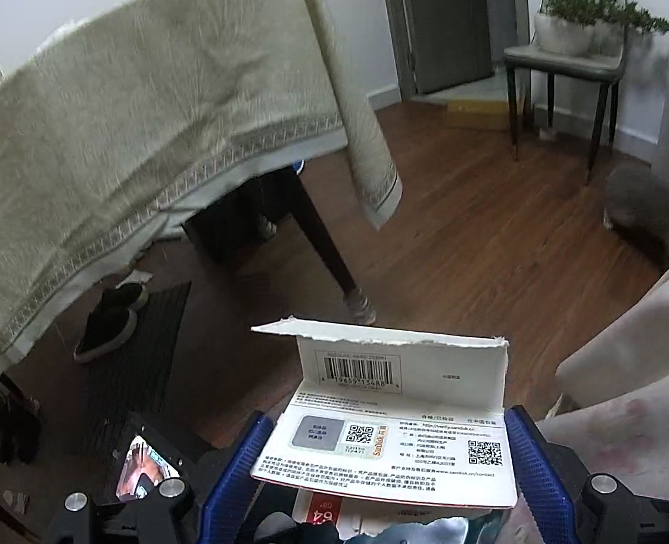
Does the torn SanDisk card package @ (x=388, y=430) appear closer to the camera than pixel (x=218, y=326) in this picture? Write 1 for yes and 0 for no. 1
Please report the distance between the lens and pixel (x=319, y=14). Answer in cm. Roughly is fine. Depth: 38 cm.
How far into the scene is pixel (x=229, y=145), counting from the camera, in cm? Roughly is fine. The camera is 42 cm from pixel (x=229, y=145).
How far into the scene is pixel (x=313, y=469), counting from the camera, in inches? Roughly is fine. Maybe 4 in.
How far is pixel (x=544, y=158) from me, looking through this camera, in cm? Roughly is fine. It's roughly 120 cm from the lens.
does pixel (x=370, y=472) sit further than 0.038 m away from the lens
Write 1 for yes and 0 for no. 1
